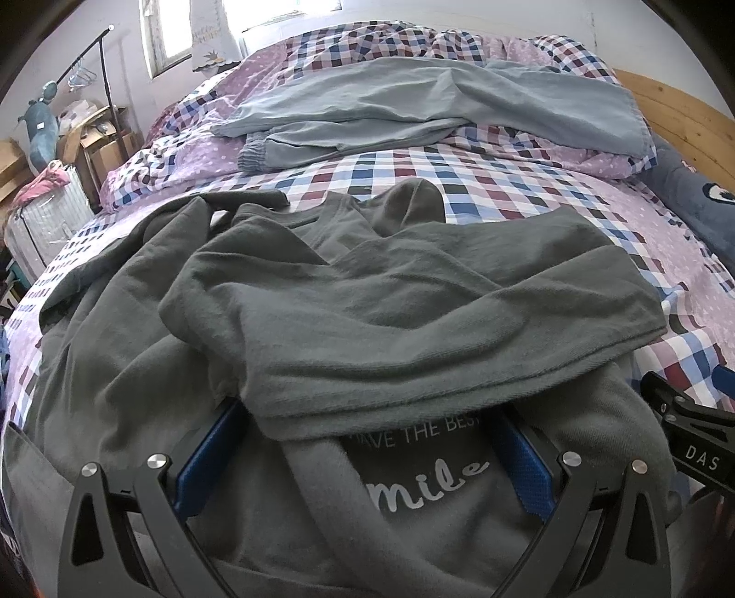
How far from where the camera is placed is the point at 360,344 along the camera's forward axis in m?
0.097

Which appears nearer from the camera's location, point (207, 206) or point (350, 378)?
point (350, 378)

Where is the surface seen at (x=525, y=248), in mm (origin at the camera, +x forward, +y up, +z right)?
(149, 44, 100)

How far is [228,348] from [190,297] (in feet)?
0.105

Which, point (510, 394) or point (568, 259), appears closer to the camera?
point (510, 394)

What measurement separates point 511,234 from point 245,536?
211mm

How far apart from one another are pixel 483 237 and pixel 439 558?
6.69 inches

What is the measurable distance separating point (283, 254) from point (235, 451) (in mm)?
100

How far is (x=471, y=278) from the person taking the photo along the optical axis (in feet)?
0.437

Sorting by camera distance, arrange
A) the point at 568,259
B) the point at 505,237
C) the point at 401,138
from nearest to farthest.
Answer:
1. the point at 568,259
2. the point at 505,237
3. the point at 401,138

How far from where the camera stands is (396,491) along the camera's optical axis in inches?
3.10

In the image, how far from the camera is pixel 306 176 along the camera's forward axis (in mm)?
327

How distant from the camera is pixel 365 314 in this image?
5.01 inches

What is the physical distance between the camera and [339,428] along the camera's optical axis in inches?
2.99

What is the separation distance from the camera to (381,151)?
398mm

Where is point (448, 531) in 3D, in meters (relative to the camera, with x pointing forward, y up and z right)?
(0.067, -0.066, 0.027)

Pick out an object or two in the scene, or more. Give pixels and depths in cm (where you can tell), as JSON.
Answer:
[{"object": "dark grey-green sweatshirt", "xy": [349, 294], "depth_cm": 13.7}, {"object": "clothes rack", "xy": [105, 76]}, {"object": "white case", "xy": [46, 216]}]

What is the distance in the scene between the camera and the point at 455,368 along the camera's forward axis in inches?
3.49
